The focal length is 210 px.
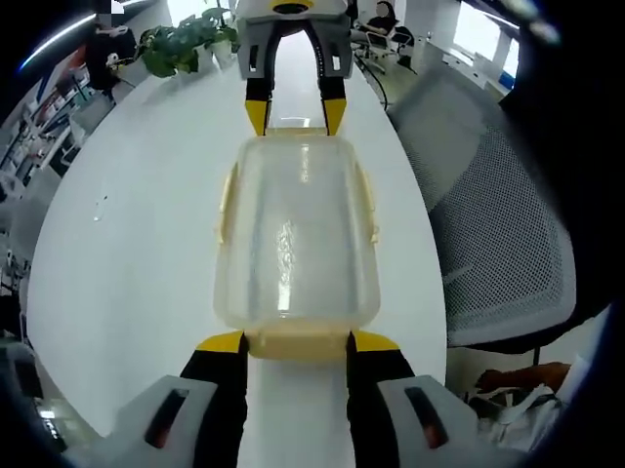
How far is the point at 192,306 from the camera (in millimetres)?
202

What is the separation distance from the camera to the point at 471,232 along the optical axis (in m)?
0.21

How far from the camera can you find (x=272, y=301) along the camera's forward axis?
0.16 metres

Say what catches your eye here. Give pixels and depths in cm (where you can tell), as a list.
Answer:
- white counter (145, 223): 25.2 cm
- mesh chair (498, 223)

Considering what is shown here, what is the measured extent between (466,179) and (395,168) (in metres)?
0.11

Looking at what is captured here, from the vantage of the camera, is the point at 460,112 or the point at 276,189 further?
the point at 460,112

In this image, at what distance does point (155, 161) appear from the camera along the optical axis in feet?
1.03

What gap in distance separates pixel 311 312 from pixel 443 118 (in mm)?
359

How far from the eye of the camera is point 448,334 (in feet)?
0.63

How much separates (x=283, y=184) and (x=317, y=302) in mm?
111

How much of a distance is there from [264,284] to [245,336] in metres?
0.06

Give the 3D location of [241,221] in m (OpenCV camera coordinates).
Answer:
(-0.058, -0.012, 0.176)

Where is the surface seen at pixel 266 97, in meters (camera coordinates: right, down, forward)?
(-0.039, -0.129, 0.159)

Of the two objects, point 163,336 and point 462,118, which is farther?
point 462,118

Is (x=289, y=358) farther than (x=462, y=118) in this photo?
No

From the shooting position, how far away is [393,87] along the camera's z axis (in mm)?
1851

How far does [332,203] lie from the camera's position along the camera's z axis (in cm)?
18.9

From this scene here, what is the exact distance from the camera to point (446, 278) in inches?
8.89
